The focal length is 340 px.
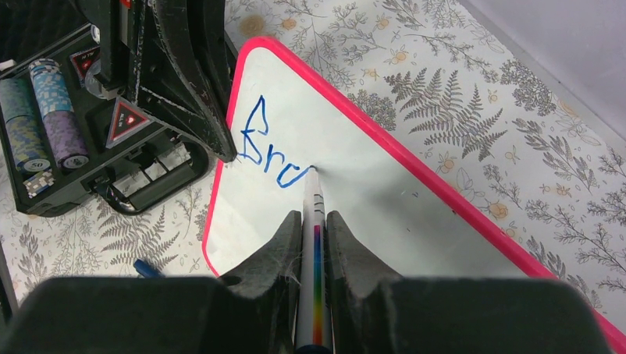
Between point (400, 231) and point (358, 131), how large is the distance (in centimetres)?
5.7

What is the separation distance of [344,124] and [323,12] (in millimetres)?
363

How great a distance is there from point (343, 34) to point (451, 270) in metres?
0.382

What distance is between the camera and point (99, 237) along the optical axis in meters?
0.444

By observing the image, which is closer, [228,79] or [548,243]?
[228,79]

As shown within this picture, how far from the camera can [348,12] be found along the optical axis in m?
0.468

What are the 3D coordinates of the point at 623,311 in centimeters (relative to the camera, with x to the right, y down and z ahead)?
(30.0, 13.0, 32.0)

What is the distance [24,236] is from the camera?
0.465 metres

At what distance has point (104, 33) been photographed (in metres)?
0.212

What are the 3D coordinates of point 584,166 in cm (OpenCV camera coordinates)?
(29.6, -1.1, 36.1)

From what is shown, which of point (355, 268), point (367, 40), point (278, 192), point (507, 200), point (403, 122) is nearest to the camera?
point (355, 268)

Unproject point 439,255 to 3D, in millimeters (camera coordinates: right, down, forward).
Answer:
(62, 39, 166)

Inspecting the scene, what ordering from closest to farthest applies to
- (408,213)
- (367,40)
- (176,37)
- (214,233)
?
(408,213), (176,37), (214,233), (367,40)

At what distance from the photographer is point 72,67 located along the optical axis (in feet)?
1.521

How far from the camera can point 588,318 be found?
0.103ft

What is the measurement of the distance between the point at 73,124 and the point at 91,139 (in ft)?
0.097

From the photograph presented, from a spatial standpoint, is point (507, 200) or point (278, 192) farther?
point (507, 200)

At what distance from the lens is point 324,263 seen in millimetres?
112

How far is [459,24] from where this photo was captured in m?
0.433

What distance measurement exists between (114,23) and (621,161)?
0.485 meters

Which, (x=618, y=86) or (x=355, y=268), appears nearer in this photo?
(x=355, y=268)

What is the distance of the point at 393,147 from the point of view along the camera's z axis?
0.526 ft

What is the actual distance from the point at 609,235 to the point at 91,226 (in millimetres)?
610
